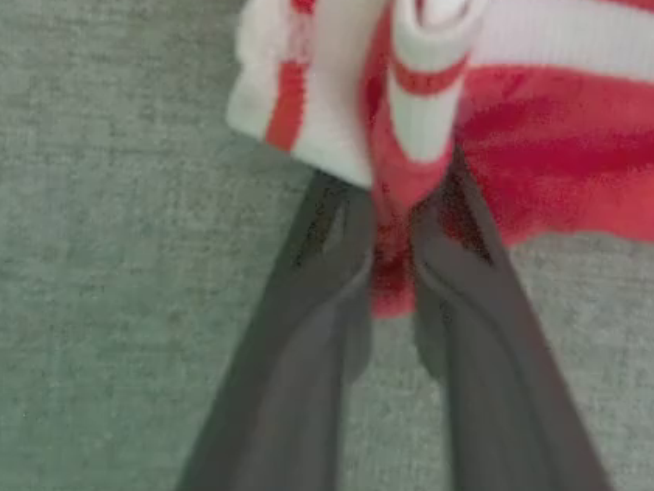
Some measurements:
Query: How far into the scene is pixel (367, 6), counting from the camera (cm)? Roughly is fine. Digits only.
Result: 9
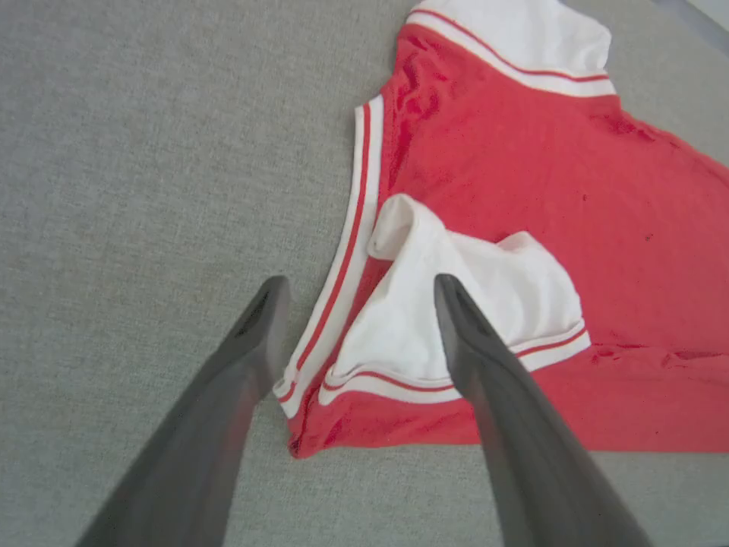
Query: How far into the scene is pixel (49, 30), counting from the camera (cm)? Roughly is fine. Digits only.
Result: 16
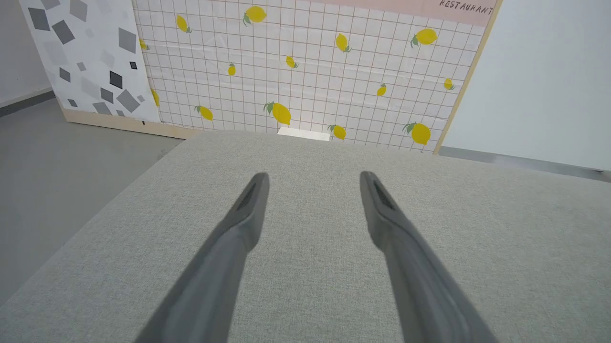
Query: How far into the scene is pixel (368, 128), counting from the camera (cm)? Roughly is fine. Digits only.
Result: 98
